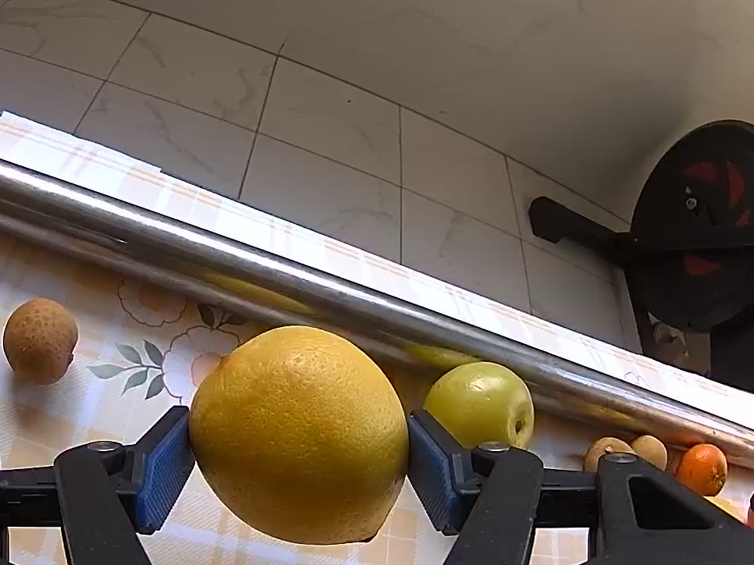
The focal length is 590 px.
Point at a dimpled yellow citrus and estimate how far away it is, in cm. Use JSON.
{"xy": [296, 421], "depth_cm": 12.1}
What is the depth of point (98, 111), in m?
0.945
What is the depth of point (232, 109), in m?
1.066
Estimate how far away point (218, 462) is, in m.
0.127
